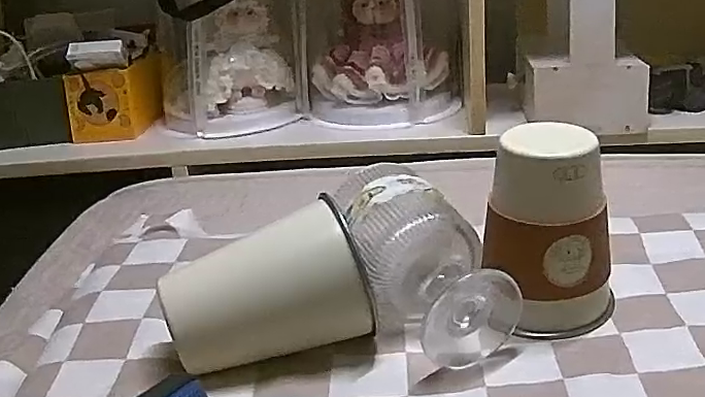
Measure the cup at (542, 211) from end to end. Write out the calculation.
Physical size ~ 12.2 cm
Edges: (537, 122), (551, 337)
Apparent size = sqrt((551 - 537)**2 + (337 - 122)**2) = 215 px
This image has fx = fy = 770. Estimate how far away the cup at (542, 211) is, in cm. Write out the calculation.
Depth = focal length * physical size / apparent size = 770 * 12.2 / 215 = 43.7 cm
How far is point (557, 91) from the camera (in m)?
0.829
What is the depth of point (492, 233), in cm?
43.5
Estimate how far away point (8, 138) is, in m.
0.860
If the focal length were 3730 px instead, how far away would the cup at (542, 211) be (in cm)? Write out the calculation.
Depth = focal length * physical size / apparent size = 3730 * 12.2 / 215 = 211.7 cm
